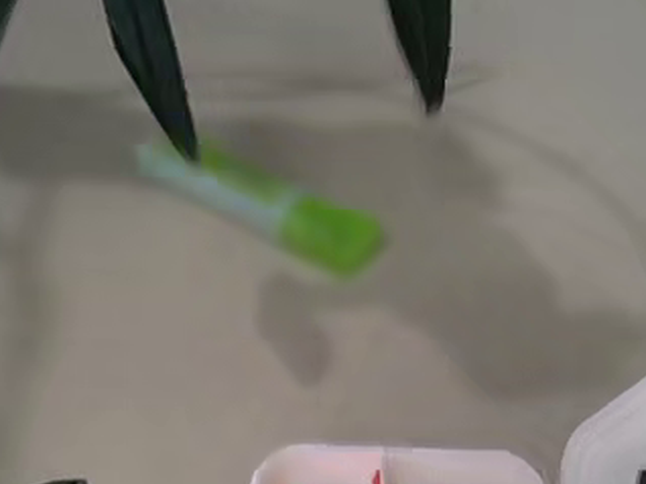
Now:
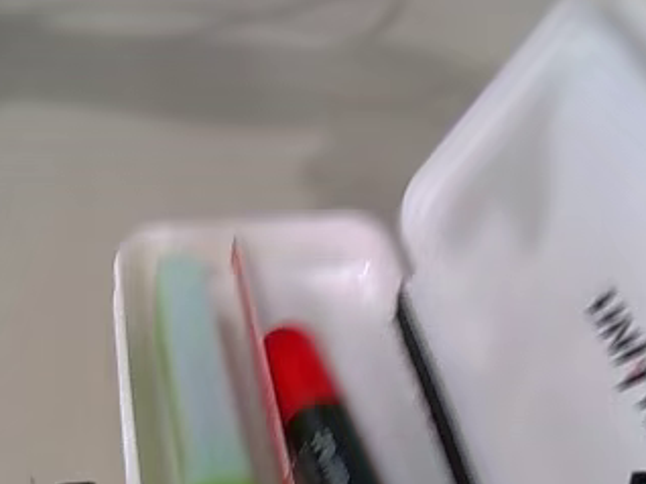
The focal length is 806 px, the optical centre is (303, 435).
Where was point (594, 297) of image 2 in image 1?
out of view
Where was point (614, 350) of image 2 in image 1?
out of view
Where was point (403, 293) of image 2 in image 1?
out of view
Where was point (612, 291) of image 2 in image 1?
out of view
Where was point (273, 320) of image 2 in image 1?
out of view
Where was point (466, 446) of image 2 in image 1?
out of view
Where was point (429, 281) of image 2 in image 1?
out of view
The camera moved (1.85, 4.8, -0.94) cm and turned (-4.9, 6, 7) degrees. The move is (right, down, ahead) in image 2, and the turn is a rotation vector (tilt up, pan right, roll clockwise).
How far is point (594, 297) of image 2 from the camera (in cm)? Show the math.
In image 1: out of view, so can't triangulate
Depth by eye ≈ 18.0 cm
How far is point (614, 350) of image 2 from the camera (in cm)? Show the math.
In image 1: out of view, so can't triangulate
Depth by eye ≈ 17.4 cm
